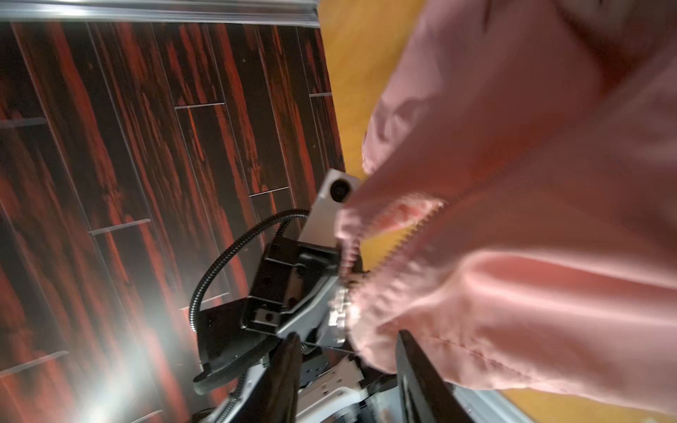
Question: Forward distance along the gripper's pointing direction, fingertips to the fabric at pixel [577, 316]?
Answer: 2.1cm

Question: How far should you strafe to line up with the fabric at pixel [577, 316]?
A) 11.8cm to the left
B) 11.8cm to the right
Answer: B

